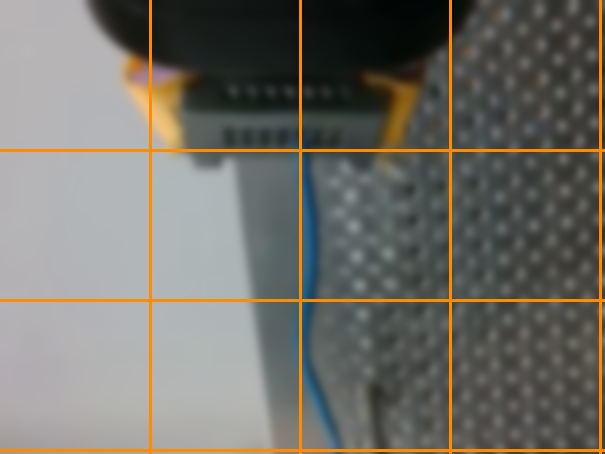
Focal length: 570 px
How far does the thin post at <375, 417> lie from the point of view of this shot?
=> 0.366 metres.
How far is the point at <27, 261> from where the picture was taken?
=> 0.388 metres.
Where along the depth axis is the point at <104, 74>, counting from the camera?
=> 0.367 metres.
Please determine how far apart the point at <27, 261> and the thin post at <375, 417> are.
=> 0.254 metres.
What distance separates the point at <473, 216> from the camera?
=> 0.365 metres.
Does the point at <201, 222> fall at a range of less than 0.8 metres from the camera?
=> Yes.
